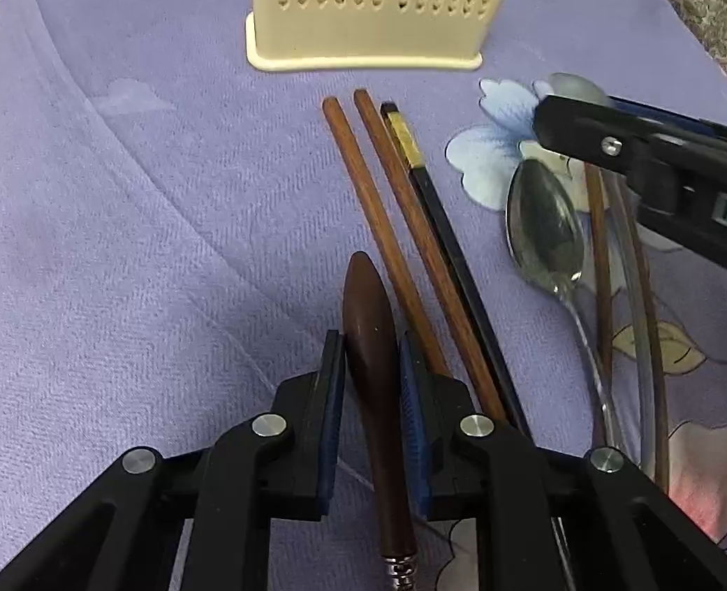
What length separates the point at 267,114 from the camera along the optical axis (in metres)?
0.18

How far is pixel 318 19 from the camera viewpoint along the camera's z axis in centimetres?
17.0

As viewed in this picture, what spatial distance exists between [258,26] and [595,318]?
19.9cm

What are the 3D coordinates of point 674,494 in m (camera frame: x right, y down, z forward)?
(0.122, 0.086, 0.126)

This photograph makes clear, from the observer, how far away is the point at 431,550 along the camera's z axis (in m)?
0.11

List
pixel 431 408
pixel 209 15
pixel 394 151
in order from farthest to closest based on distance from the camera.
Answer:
pixel 209 15, pixel 394 151, pixel 431 408

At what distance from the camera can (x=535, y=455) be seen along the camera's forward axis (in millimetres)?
69

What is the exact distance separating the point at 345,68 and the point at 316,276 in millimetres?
119

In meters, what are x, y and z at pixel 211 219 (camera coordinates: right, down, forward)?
(-0.056, -0.027, 0.149)

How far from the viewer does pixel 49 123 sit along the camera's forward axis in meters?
0.15

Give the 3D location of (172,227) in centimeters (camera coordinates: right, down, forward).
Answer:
(-7.0, -2.3, 14.6)

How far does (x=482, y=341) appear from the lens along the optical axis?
0.469 ft

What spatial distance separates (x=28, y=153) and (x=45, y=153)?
11mm

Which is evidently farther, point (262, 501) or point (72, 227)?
point (72, 227)

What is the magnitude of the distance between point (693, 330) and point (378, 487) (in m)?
0.16

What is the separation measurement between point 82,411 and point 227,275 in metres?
0.07

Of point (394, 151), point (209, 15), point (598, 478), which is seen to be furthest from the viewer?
point (209, 15)

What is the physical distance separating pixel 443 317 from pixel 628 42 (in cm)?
32.7

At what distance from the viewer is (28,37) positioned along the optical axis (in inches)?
7.03

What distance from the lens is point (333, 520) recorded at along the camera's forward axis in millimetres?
115

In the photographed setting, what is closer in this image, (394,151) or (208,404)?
(208,404)

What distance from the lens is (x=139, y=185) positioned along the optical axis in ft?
0.49

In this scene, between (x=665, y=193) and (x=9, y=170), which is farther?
(x=9, y=170)
